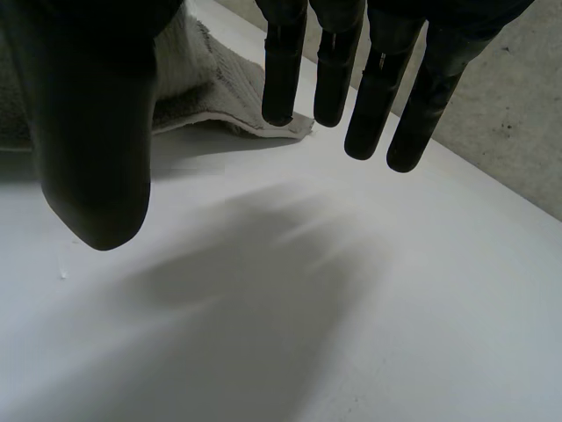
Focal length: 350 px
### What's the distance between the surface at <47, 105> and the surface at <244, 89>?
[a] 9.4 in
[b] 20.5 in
[a]

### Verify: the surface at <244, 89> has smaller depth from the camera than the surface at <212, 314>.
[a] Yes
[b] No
[b]

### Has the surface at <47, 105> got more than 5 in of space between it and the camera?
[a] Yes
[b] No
[b]

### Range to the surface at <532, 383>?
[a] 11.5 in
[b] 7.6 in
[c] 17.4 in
[b]

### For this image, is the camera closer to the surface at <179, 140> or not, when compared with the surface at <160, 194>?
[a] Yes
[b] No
[b]

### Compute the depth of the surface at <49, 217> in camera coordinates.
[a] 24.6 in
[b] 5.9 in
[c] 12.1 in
[b]

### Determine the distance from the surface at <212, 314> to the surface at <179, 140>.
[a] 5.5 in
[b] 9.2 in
[a]

